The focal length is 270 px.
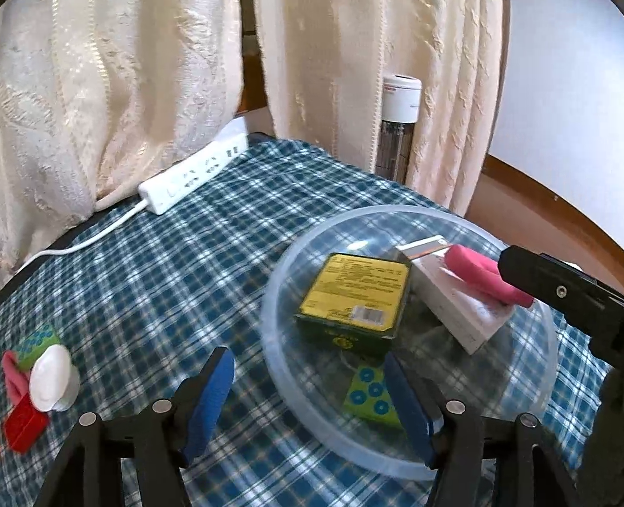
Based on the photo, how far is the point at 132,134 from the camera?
1.066 ft

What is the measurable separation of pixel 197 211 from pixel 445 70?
910 millimetres

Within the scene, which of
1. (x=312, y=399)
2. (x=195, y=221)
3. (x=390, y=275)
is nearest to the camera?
(x=312, y=399)

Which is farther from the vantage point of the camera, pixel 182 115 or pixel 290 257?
pixel 182 115

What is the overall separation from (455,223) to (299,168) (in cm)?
23.1

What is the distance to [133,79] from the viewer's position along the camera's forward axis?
28.0cm

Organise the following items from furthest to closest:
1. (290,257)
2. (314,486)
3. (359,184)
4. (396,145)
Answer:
(396,145) > (359,184) > (290,257) > (314,486)

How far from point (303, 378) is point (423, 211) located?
0.611 ft

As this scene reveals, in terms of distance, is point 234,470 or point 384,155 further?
point 384,155

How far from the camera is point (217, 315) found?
207 millimetres

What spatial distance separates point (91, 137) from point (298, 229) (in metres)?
0.308

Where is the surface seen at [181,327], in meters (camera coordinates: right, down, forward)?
(-0.107, 0.059, 0.199)

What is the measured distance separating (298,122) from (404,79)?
24.0 cm

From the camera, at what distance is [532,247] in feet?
4.496

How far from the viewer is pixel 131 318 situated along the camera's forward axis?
0.206 metres

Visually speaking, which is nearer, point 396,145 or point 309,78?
point 309,78

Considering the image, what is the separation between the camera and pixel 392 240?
263 millimetres

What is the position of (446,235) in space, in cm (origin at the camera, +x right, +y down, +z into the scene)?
(13.7, -2.1, 25.8)

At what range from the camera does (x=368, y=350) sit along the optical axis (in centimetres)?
16.1

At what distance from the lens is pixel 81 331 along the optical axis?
0.193 metres

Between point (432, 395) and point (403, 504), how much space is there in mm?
106

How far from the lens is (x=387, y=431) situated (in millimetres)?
141

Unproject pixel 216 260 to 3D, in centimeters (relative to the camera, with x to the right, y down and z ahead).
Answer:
(-9.1, 0.6, 25.2)
